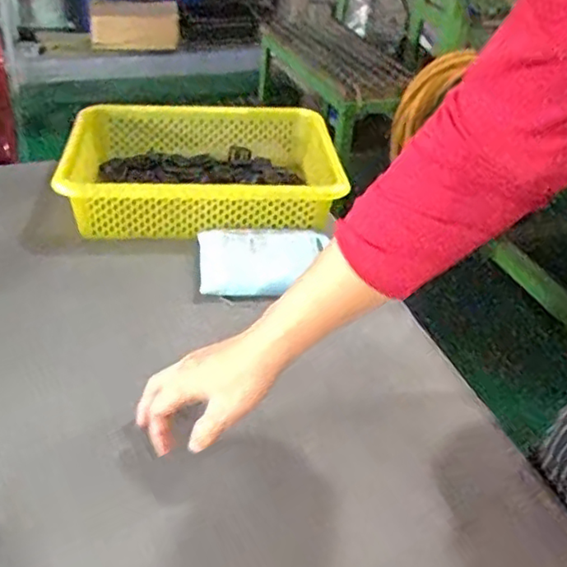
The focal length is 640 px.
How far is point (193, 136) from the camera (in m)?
0.823
